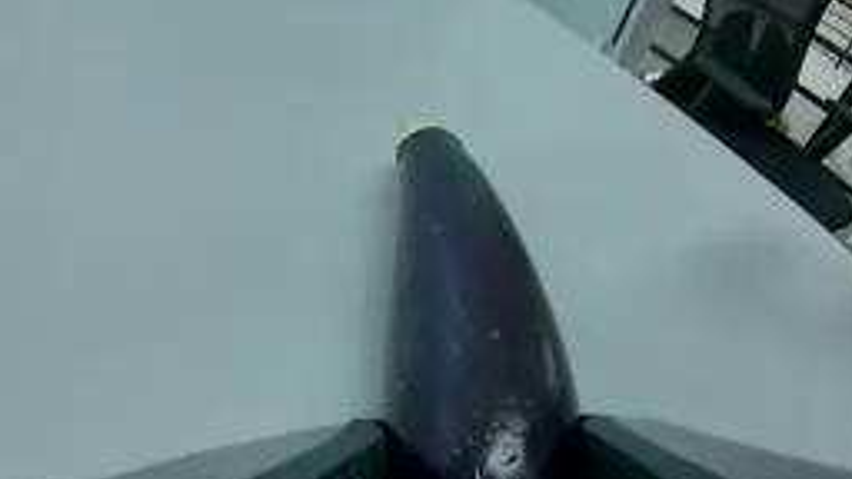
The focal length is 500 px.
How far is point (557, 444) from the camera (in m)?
0.093
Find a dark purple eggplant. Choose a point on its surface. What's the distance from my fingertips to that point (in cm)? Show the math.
Where the fingertips would meet: at (530, 409), depth ~ 11.0 cm
Dark purple eggplant: at (480, 410), depth ~ 9.4 cm
Forward = object depth - fingertip depth = 9.4 - 11.0 = -1.6 cm
Right of the fingertips ~ -1.1 cm
Down from the fingertips ~ -0.8 cm
Total distance = sqrt(forward**2 + right**2 + down**2) = sqrt((-1.6)**2 + (-1.1)**2 + (-0.8)**2) = 2.1 cm
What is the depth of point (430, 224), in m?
0.121
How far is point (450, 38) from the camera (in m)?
0.373
